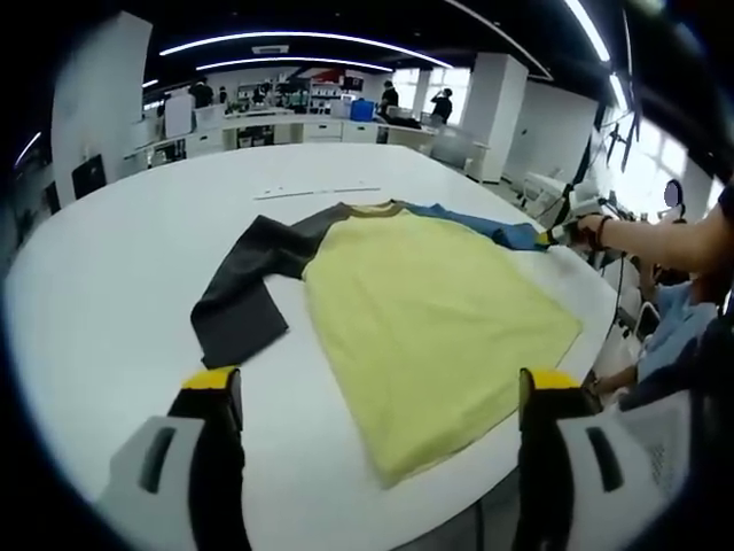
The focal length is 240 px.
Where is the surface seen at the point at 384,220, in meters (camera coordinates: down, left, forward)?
(-0.086, -0.012, 0.421)

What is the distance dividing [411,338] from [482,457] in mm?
143

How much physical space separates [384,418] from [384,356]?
63 millimetres

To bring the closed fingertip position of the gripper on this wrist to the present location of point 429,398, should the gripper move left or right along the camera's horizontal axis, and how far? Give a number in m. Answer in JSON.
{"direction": "right", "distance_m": 0.048}

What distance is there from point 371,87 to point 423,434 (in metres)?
7.57

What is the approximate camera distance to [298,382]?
0.613 ft

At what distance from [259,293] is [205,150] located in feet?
7.09

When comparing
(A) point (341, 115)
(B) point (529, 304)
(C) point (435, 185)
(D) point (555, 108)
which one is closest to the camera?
(B) point (529, 304)

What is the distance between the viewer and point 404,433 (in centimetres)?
16.1

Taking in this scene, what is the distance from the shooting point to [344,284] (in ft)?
0.94

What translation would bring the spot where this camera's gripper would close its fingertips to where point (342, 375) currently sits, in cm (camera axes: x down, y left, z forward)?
(4.4, 2.9, 7.5)

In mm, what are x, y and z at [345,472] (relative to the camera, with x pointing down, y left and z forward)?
(152, 24, 133)

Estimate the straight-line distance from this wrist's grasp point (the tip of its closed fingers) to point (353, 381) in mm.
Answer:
89

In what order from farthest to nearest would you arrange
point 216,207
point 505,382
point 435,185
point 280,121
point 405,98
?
point 405,98 > point 280,121 > point 435,185 > point 216,207 > point 505,382

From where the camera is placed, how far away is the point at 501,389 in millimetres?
200

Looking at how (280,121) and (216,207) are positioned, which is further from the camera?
(280,121)

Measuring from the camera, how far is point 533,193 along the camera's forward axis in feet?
8.09

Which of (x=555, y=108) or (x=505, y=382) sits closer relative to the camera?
(x=505, y=382)

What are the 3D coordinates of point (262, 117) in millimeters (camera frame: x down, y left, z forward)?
(-1734, 1326, 2134)

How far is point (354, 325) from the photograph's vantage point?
24.4 centimetres

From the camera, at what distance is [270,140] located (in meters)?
3.79

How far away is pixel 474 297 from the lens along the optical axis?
30.4cm

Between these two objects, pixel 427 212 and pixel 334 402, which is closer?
pixel 334 402

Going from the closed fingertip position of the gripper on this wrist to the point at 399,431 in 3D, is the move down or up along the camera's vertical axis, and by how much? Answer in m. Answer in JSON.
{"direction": "down", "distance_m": 0.079}

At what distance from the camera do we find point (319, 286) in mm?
277

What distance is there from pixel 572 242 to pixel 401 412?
1.513 feet

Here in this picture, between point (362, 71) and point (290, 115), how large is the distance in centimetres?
480.7
